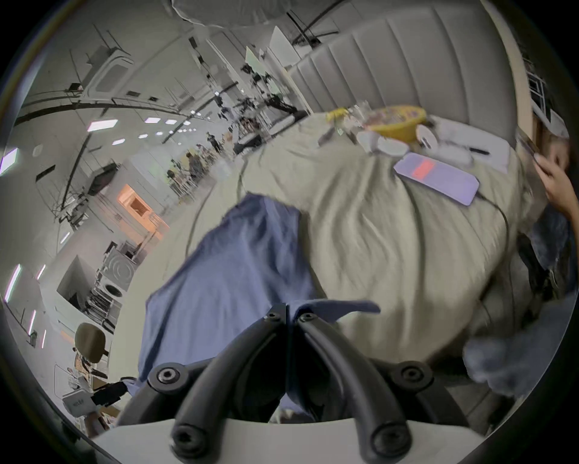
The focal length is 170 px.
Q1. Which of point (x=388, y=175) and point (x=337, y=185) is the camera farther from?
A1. Point (x=337, y=185), I'd say.

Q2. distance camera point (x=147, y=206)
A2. 554.6cm.

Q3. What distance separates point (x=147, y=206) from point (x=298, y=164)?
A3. 790.7cm

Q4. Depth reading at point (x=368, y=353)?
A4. Approximately 14.6cm.

